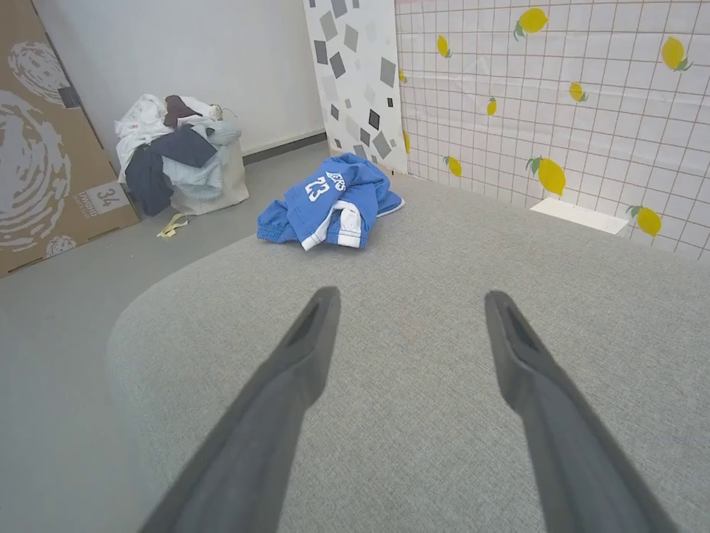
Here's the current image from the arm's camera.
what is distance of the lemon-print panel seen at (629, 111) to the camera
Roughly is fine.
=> 71 centimetres
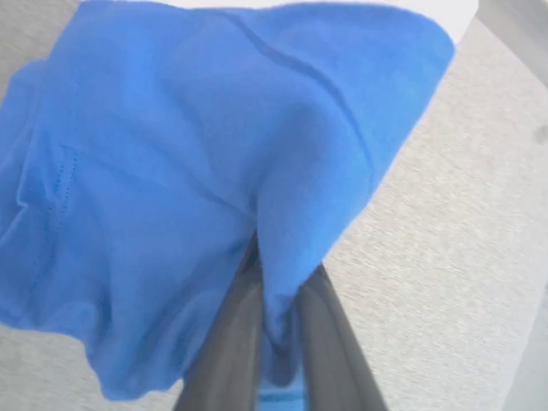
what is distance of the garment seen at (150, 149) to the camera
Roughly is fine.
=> 12 centimetres
